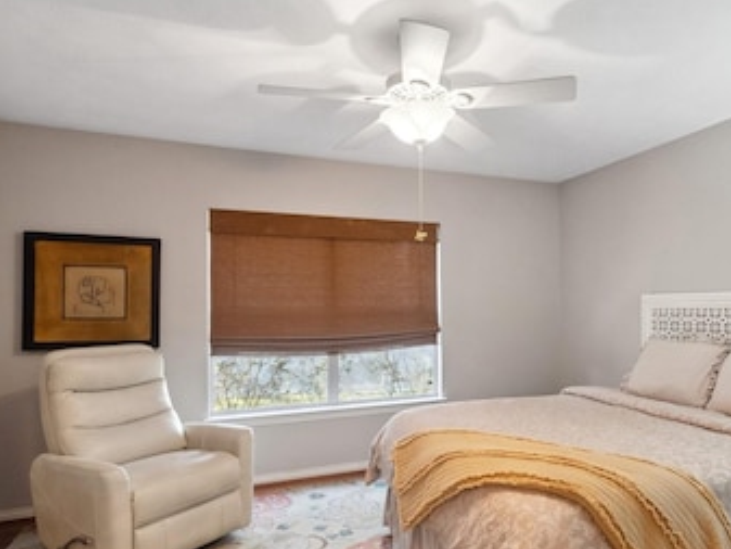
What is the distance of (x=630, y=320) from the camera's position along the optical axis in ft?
12.8

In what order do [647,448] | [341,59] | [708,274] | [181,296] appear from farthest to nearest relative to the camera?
[181,296]
[708,274]
[341,59]
[647,448]

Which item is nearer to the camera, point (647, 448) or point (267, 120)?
point (647, 448)

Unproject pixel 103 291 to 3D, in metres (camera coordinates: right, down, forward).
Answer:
(-1.62, 0.12, 3.68)

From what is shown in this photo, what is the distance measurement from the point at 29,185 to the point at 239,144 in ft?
4.12

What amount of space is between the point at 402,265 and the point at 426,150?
91 cm

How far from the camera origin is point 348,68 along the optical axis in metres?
2.63

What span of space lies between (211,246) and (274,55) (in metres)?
1.72

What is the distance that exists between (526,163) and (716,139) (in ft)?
4.37

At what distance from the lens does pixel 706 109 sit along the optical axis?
2988 millimetres

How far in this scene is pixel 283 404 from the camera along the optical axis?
13.4 ft

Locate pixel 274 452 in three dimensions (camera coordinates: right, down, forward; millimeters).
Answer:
(-617, 1277, 3935)

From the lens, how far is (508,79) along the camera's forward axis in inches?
103

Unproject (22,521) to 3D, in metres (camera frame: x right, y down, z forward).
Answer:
(-2.00, 1.48, 3.44)

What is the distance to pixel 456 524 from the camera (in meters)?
1.81

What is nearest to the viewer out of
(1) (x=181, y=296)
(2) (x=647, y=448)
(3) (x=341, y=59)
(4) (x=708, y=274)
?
(2) (x=647, y=448)

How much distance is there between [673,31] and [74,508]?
328cm

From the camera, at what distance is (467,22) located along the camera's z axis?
7.07ft

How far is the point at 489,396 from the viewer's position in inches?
176

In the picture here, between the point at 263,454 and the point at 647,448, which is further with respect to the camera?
the point at 263,454

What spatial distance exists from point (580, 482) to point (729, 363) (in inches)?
64.9

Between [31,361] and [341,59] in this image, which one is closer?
[341,59]

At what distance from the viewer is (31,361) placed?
357 centimetres
